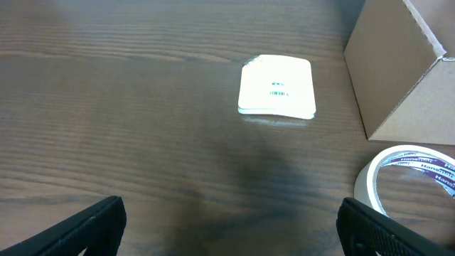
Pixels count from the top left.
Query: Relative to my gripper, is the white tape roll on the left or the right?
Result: Right.
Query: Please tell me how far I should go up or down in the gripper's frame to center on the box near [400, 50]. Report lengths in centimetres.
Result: Up 4.9cm.
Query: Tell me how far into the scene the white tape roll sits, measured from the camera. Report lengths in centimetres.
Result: Roughly 19.1cm.
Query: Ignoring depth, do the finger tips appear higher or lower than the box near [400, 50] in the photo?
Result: Lower.
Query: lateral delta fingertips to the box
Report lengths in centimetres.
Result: Right 13.4cm.
